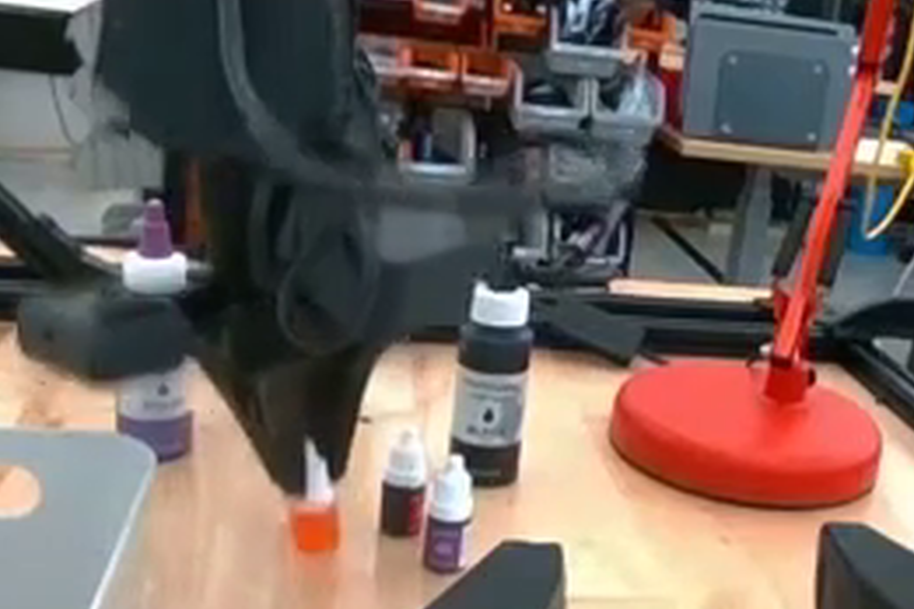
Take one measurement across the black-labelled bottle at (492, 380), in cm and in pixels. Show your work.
Real span: about 9.3 cm
Opposite edges: (482, 485), (501, 293)
Apparent span = sqrt((501 - 482)^2 + (485 - 293)^2) = 193 px
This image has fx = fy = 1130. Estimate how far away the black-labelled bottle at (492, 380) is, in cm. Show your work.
Depth = focal length * real span / apparent span = 1130 * 9.3 / 193 = 54.5 cm
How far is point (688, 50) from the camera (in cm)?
239.4
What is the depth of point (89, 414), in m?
0.57
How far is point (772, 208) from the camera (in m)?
2.76
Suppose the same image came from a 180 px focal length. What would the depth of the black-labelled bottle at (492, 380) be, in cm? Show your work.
Depth = focal length * real span / apparent span = 180 * 9.3 / 193 = 8.7 cm
